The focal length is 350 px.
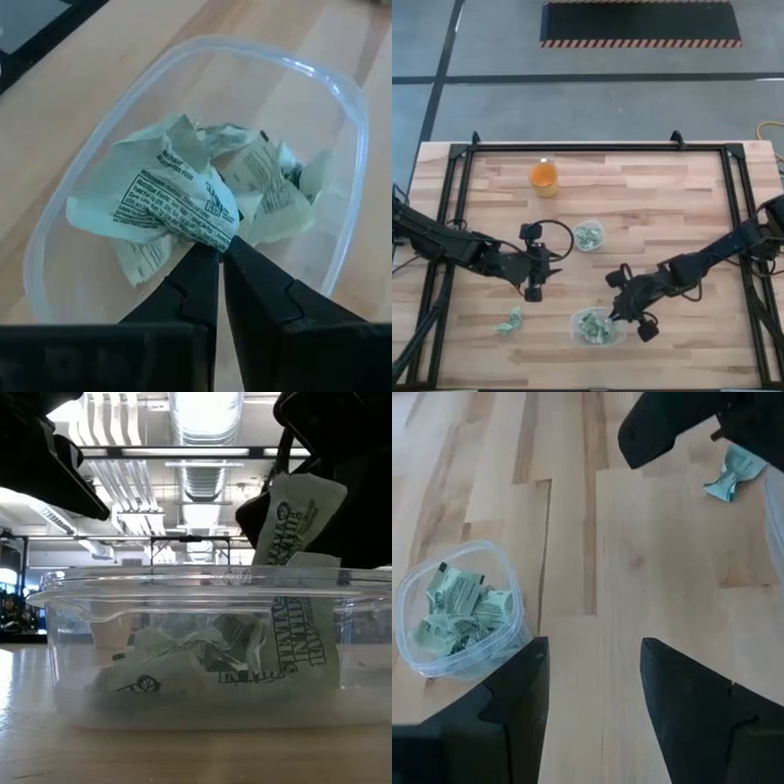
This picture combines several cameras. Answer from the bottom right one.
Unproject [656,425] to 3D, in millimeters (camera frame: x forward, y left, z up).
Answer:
(175, -33, 80)

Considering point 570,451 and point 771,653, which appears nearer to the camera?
point 771,653

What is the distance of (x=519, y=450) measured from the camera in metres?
0.382

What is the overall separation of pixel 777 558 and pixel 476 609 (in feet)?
0.700

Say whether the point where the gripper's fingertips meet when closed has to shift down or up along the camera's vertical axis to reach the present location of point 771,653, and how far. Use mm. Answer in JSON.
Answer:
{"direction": "down", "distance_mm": 21}

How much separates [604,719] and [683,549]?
141 millimetres

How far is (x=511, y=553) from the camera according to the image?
30.8 cm

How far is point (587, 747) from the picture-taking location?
8.50 inches

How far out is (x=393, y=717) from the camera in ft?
0.809

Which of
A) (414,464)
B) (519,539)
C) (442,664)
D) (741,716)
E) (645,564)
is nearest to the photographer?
(741,716)

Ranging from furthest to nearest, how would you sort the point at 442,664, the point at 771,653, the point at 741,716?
the point at 771,653, the point at 442,664, the point at 741,716

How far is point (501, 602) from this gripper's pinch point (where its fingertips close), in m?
0.129

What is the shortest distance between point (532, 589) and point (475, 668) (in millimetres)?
80

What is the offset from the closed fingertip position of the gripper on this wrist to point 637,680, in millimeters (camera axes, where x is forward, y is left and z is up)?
(122, -29, -40)

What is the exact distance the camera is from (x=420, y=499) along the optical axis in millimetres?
372

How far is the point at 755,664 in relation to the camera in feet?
0.738

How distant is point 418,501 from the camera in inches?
14.58

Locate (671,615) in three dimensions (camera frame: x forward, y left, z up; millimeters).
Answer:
(252, -58, -20)

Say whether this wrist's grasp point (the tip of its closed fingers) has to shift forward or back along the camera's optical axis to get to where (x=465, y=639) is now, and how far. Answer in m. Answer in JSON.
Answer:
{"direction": "forward", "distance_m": 0.113}

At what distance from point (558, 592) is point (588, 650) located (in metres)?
0.055

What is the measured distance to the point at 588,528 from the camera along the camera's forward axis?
0.307 m

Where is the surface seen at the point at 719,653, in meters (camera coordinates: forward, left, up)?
(0.232, -0.084, -0.042)

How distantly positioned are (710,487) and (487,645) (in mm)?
220

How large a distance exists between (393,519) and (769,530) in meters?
0.357

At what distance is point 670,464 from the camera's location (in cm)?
32.8

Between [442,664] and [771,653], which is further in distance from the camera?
[771,653]
